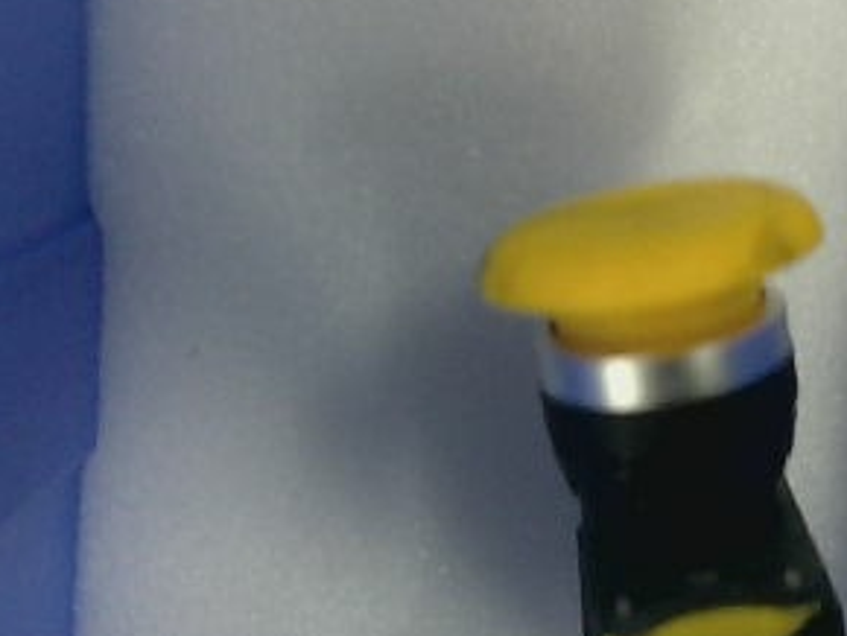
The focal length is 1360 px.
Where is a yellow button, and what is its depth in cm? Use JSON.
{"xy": [646, 266], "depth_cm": 14.9}
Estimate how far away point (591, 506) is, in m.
0.16
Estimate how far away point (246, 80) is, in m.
0.18
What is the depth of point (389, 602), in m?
0.20
